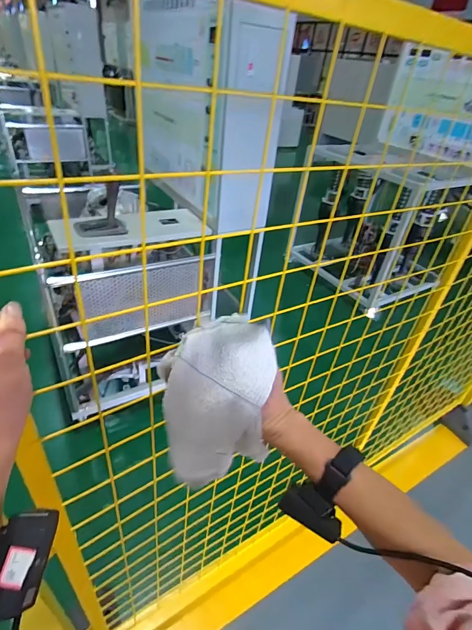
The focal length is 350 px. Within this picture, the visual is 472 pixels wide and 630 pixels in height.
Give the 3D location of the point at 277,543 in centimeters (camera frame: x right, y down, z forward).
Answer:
(13.9, 75.8, 115.8)

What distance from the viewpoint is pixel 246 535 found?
1.105m

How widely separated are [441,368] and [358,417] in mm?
423

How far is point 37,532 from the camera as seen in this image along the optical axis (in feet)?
0.920

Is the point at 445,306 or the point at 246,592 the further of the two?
the point at 246,592

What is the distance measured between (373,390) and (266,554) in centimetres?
67.6

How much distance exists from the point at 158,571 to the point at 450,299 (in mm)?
997

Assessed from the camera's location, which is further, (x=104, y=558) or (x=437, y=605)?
(x=104, y=558)

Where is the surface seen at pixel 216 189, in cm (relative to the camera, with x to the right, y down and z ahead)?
(-7.5, -46.9, 131.2)

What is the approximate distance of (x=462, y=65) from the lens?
2.134 meters

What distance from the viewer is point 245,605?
46.22 inches

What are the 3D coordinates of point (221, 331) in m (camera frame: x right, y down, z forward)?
(-0.018, 0.020, 0.437)

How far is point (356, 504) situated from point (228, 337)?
23.1 centimetres

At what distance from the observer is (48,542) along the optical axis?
0.287 metres

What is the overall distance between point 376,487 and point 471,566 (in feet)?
0.317

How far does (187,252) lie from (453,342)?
1305 mm

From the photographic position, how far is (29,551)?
0.898 feet

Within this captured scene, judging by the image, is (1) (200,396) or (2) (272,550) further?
(2) (272,550)

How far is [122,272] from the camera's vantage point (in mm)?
1330

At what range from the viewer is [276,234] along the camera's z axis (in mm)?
2788

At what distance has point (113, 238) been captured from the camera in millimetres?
1307

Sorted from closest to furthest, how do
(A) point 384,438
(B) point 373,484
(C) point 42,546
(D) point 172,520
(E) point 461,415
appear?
(C) point 42,546 < (B) point 373,484 < (D) point 172,520 < (A) point 384,438 < (E) point 461,415

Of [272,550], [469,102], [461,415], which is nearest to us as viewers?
[272,550]
